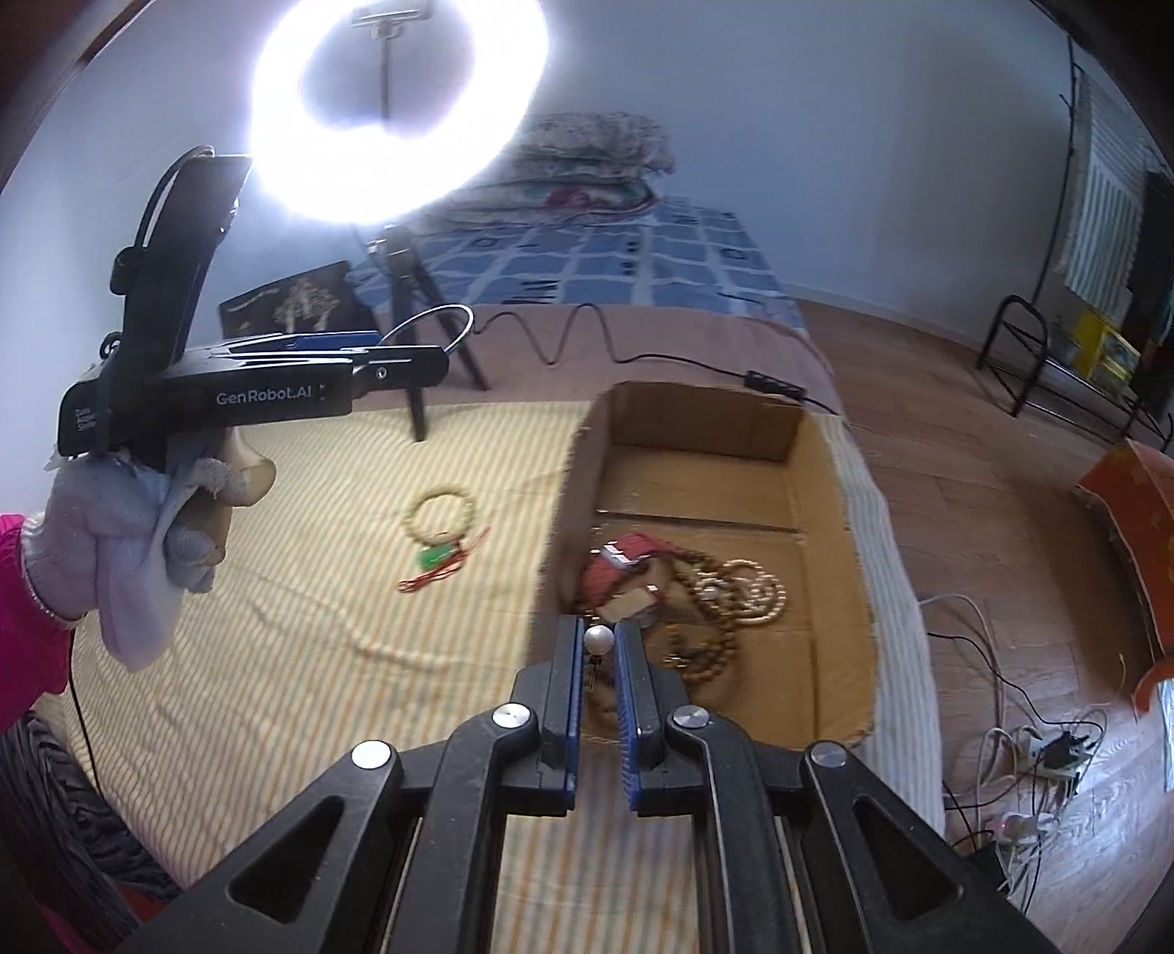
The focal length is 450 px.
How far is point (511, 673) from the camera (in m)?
0.25
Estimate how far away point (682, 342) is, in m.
0.51
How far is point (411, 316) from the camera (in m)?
0.35
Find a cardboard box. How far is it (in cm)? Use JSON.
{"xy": [727, 475], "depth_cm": 34.9}
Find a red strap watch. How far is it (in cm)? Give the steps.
Position in the image: (625, 555)
Endpoints: (580, 589), (659, 539)
Size in pixels = √((659 - 580)² + (589 - 539)²) = 93 px
Actual size ≈ 5.0 cm
Depth = focal length × actual size / size in pixels = 450 × 5.0 / 93 = 24.2 cm
